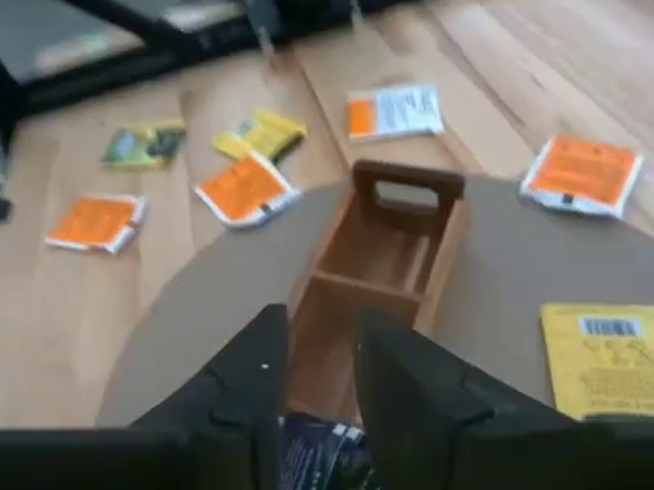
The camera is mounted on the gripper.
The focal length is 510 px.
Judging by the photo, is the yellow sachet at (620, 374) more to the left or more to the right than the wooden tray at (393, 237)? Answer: right
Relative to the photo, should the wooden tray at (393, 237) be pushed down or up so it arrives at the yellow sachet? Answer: down
